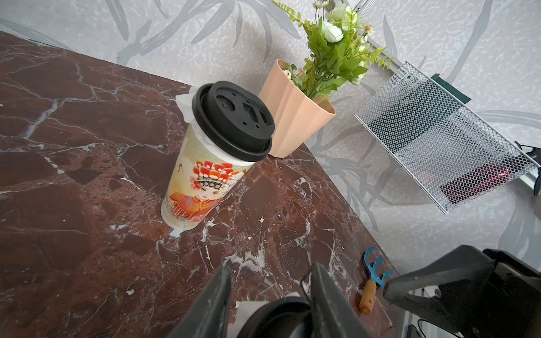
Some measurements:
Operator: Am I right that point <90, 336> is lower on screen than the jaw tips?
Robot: yes
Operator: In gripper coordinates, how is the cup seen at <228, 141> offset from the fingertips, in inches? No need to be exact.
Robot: left: 1 inch, then up: 1 inch, then forward: 4 inches
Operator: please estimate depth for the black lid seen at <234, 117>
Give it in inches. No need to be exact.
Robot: 7 inches
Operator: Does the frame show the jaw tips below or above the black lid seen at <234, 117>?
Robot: below
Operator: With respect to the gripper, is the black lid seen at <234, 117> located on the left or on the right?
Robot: left
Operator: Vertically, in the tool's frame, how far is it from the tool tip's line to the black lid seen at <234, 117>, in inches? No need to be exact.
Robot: up: 2 inches
